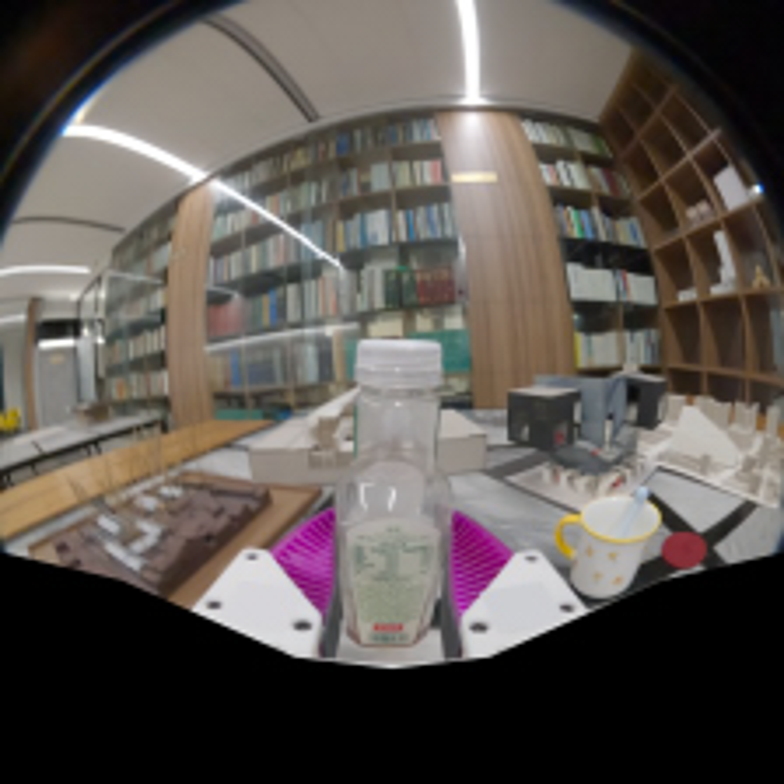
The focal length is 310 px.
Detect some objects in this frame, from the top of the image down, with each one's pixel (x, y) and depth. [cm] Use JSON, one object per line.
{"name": "wooden bookshelf", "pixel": [358, 239], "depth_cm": 207.6}
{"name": "book", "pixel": [407, 281], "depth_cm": 204.5}
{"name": "book", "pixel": [449, 292], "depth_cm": 202.2}
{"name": "book", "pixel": [393, 295], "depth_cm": 208.0}
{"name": "black box", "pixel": [645, 397], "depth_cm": 41.7}
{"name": "black box", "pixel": [540, 418], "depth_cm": 47.3}
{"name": "white architectural model", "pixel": [561, 484], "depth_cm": 49.3}
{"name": "white yellow mug", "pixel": [607, 561], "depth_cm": 20.5}

